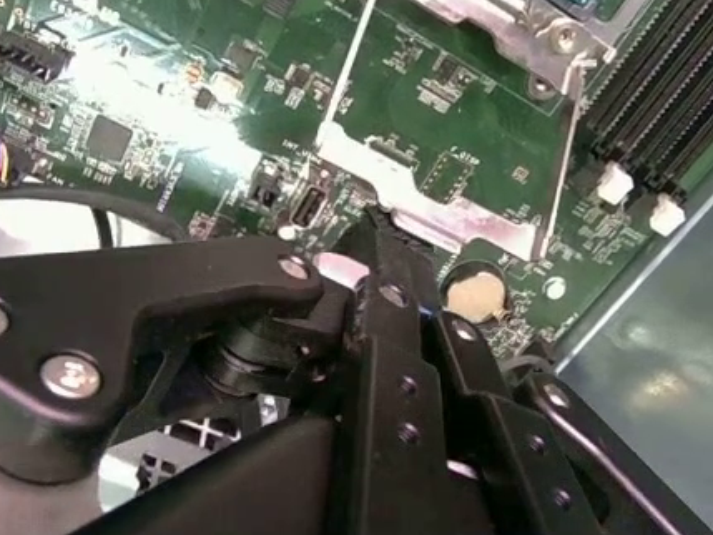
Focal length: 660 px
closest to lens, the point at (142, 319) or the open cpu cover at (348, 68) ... point at (142, 319)
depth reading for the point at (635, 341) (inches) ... 8.1
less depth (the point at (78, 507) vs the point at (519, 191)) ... point at (78, 507)
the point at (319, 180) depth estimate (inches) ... 7.8
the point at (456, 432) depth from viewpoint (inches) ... 4.1
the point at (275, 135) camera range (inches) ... 7.5
